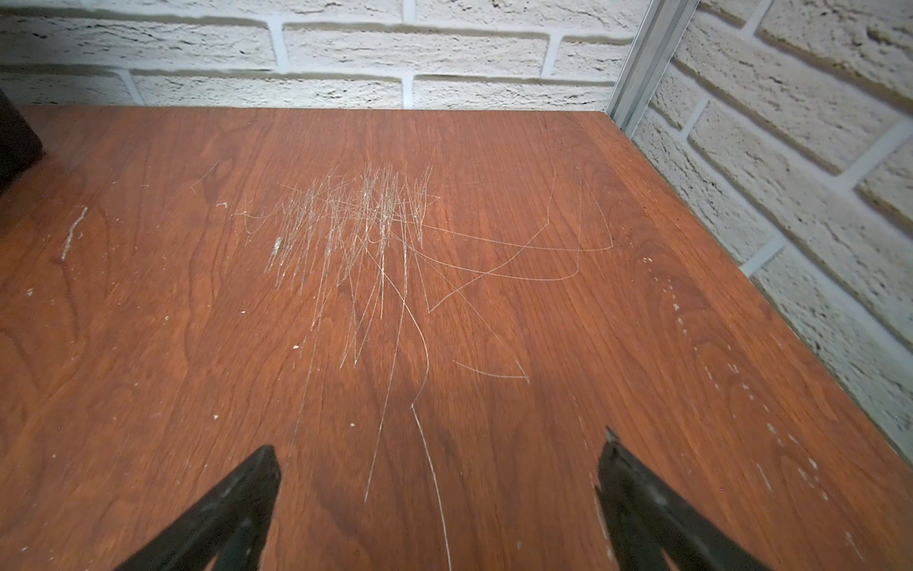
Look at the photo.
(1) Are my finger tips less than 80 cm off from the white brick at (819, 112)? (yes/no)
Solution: Yes.
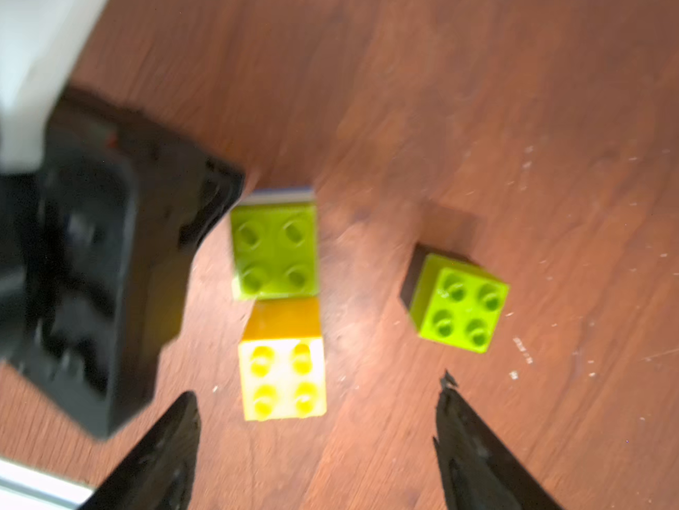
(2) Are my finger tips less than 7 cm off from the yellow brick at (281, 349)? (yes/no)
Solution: Yes.
